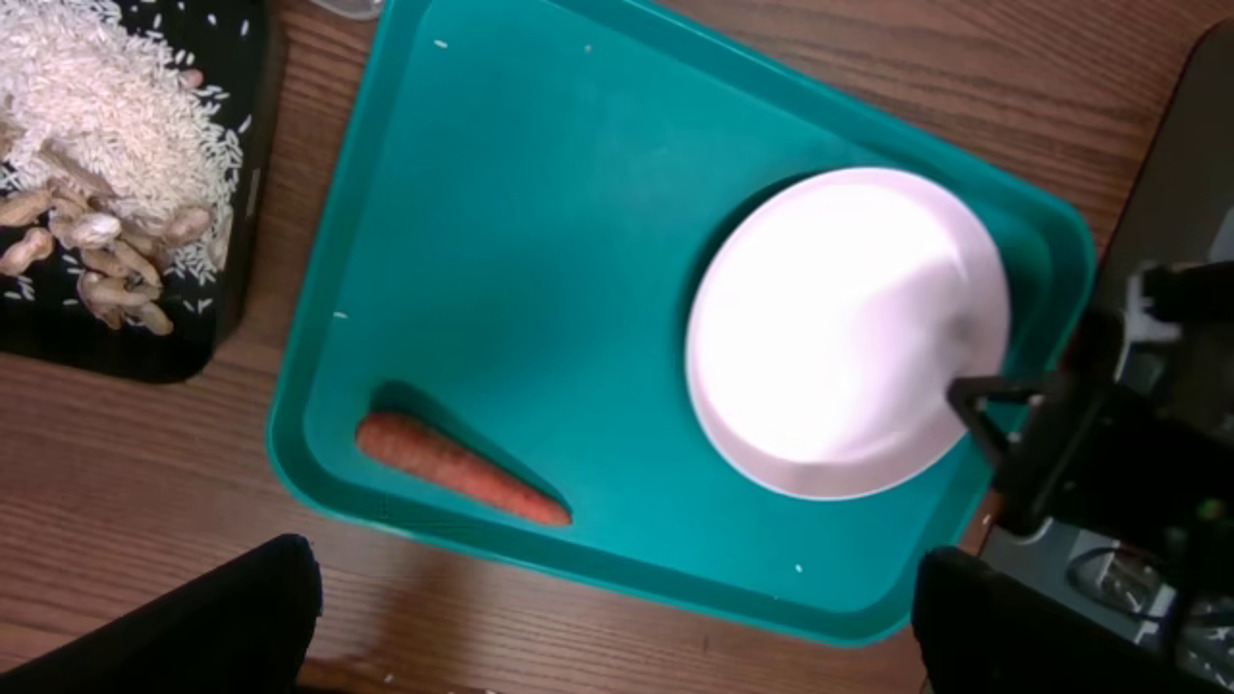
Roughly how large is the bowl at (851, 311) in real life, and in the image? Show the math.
True size ~ 19.2 cm
Opposite edges: (762, 485), (928, 180)
Size in the image = sqrt((928 - 762)**2 + (485 - 180)**2) = 347 px
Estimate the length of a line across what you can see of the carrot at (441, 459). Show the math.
True size ~ 12.6 cm
Opposite edges: (361, 424), (569, 516)
Size in the image = sqrt((569 - 361)**2 + (516 - 424)**2) = 227 px
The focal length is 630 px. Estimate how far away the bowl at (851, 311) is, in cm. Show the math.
Distance = focal length * true size / size in the image = 630 * 19.2 / 347 = 34.9 cm
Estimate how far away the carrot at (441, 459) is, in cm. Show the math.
Distance = focal length * true size / size in the image = 630 * 12.6 / 227 = 35.0 cm
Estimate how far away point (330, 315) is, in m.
0.320
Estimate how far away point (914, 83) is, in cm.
33.4
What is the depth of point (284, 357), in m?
0.309
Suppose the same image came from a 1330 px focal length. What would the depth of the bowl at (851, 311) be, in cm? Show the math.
Distance = focal length * true size / size in the image = 1330 * 19.2 / 347 = 73.6 cm
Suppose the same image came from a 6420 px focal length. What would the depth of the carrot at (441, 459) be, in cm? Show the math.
Distance = focal length * true size / size in the image = 6420 * 12.6 / 227 = 356.4 cm
